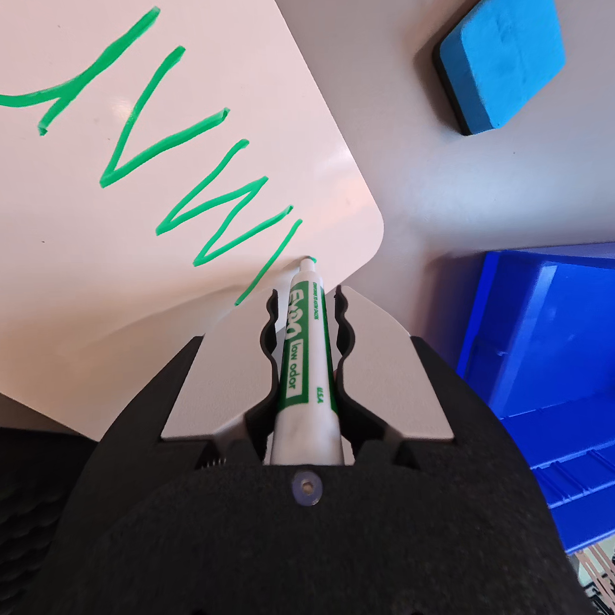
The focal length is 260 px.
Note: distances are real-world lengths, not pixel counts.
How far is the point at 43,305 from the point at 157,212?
0.075 meters

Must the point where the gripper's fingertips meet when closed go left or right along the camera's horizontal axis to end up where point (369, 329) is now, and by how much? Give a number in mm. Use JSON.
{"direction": "right", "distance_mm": 24}

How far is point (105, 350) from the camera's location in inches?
5.79

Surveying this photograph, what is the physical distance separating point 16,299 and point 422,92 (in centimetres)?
23.4

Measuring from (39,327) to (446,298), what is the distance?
0.836 ft

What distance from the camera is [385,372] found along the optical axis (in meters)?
0.080

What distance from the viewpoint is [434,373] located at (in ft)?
0.260

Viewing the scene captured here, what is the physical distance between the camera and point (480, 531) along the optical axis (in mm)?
44

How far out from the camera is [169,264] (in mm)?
139

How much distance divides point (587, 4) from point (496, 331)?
190mm

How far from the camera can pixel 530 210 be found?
0.617ft

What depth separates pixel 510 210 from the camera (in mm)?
183

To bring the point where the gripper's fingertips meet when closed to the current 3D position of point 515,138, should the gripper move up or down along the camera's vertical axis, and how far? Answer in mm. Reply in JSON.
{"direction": "up", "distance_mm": 99}

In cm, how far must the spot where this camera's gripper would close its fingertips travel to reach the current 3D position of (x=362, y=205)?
6.2

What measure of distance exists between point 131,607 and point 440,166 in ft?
0.678

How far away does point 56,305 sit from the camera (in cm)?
13.2

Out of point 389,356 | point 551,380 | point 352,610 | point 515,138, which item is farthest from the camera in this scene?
point 551,380

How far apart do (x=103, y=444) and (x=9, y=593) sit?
0.249m

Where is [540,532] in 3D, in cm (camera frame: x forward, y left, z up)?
(4.7, -4.2, -4.1)

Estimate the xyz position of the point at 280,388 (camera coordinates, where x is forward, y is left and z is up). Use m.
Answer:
(0.078, 0.008, -0.024)

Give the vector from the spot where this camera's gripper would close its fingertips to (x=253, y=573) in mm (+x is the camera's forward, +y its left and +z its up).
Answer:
(-104, 8, -49)

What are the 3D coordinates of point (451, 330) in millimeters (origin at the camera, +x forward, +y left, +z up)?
(213, -119, -19)

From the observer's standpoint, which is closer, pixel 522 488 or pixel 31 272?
pixel 522 488

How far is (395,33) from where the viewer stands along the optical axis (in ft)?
0.414

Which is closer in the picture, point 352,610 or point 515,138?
point 352,610

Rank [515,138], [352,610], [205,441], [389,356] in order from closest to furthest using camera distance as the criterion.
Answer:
[352,610], [205,441], [389,356], [515,138]
